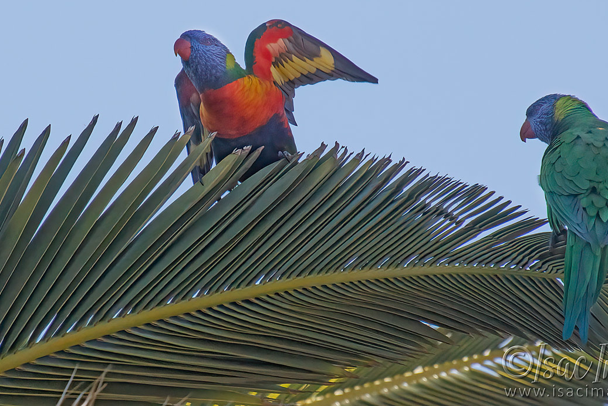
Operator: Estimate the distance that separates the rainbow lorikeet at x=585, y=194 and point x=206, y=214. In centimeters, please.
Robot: Just about 38.5cm.
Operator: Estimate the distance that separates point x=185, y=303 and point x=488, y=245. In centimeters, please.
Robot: Just about 34.6cm.
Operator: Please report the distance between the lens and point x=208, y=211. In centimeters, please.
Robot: Around 90.5cm.
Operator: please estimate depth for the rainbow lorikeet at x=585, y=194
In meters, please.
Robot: The depth is 0.911m.
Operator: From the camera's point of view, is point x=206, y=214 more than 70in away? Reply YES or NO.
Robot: NO
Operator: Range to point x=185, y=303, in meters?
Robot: Point x=185, y=303 sits about 0.868m away.
